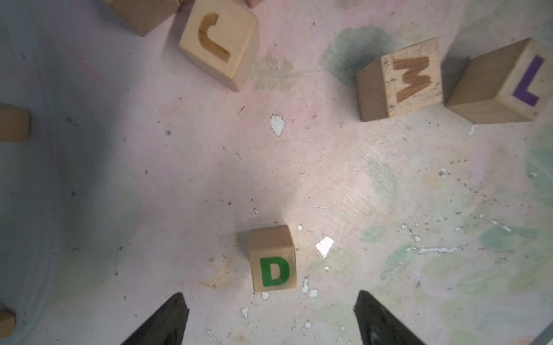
Input: As the camera sees it, on which side, left or right, is the wood block at (271, 249) free to be touched without a sideways swipe also catching the light-wood letter block at (143, 15)?
Output: Right
Input: Looking through the back of a transparency of this image, is the light-wood letter block at (143, 15) on the left or right of the wood block at (271, 249)?
Output: Right
